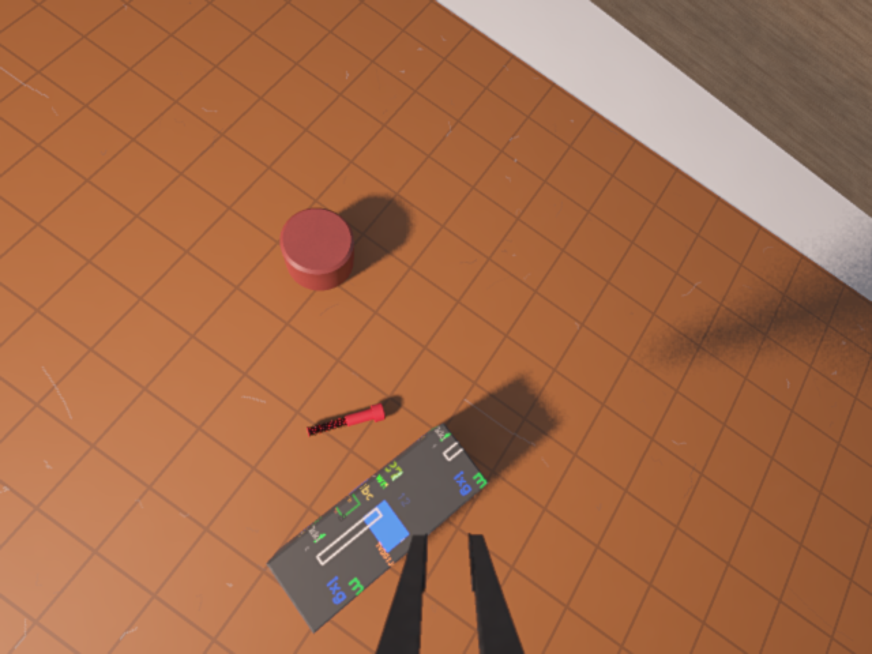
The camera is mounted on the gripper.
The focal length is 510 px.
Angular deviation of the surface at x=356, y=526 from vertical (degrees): 90 deg
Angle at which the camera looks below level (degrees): 72 deg
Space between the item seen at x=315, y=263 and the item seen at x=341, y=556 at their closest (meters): 0.08 m
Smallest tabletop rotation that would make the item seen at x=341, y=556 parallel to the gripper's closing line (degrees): 37 deg
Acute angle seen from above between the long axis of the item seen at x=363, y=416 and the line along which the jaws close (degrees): 16 deg
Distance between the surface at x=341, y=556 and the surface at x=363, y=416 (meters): 0.06 m
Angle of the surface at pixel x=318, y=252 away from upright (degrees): 90 deg
